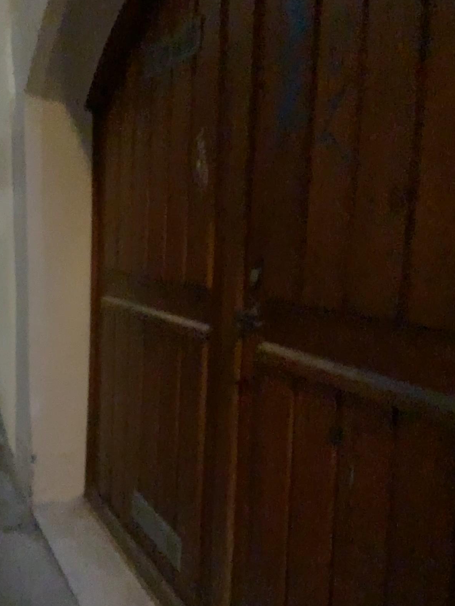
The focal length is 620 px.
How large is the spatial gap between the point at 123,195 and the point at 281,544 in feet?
4.56

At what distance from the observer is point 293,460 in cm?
136

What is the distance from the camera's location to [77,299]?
101 inches

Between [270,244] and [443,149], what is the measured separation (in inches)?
20.5

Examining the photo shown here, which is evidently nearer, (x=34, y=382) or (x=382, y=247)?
(x=382, y=247)

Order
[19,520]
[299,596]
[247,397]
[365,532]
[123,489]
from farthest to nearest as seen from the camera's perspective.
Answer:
[19,520], [123,489], [247,397], [299,596], [365,532]

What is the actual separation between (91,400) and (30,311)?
1.55ft

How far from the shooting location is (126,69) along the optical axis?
2.24 meters

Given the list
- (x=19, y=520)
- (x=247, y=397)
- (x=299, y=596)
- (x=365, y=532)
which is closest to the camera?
(x=365, y=532)

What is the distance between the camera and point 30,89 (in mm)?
2363

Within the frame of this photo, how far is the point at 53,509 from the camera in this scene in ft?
8.50

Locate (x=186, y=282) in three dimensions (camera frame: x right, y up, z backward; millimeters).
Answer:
(-122, 62, -1848)

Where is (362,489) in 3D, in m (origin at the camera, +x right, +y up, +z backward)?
(0.25, -0.35, -1.17)

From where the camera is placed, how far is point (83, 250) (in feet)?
8.38

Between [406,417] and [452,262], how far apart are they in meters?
0.28

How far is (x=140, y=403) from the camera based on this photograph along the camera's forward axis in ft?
7.07

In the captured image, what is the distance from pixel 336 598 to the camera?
123 cm

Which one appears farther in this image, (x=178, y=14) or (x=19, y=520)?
(x=19, y=520)

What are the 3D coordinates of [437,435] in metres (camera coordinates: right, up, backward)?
(0.34, -0.21, -1.01)

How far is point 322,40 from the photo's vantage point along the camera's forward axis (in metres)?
1.27

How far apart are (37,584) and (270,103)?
173 cm

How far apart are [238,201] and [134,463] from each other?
1.13 m

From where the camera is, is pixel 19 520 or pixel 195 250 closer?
pixel 195 250
